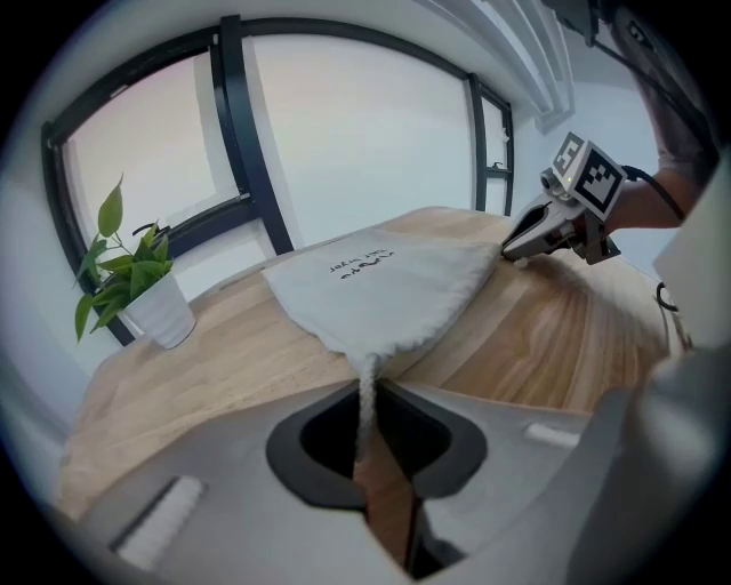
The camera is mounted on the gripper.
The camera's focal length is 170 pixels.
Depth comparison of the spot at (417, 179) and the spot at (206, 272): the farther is the spot at (417, 179).
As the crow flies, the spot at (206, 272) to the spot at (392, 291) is 794 mm.
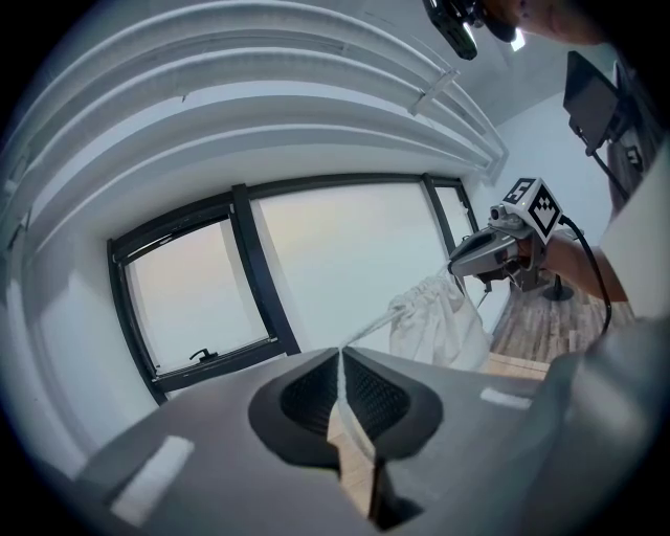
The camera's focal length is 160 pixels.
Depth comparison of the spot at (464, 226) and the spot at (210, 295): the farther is the spot at (464, 226).
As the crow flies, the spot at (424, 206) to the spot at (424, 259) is 532 mm.
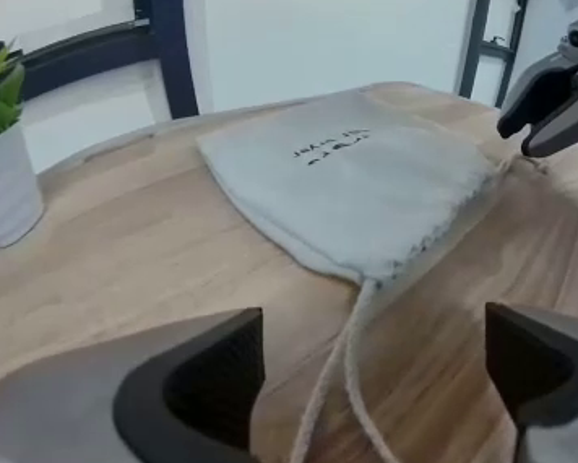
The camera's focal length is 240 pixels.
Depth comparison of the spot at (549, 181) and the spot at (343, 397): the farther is the spot at (549, 181).
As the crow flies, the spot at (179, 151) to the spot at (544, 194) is 429 mm.
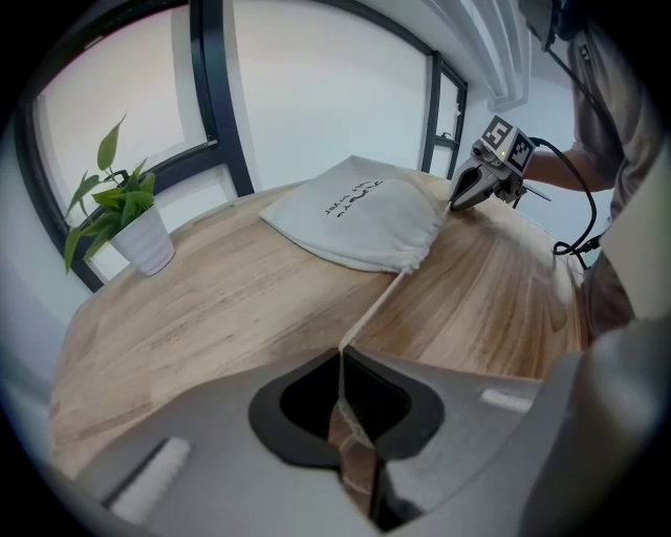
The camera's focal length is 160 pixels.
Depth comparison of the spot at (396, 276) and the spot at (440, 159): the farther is the spot at (440, 159).
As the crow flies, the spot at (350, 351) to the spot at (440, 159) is 2274 mm.
